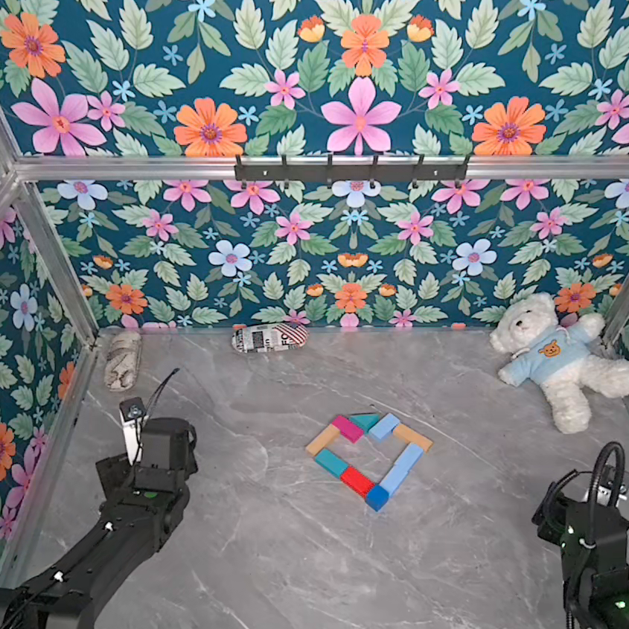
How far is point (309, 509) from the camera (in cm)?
95.9
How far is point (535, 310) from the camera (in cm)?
112.4
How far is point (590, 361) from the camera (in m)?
1.053
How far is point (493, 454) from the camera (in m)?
1.029
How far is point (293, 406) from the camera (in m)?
1.100
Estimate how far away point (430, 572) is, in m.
0.886
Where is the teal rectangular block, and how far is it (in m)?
(327, 458), 1.017 m
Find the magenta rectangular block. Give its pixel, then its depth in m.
(348, 429), 1.050 m
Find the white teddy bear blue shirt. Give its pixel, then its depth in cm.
(549, 350), 107.7 cm
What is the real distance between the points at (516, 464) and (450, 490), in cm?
13.8
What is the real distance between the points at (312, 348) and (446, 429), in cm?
34.1
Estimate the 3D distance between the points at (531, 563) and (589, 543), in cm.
28.3
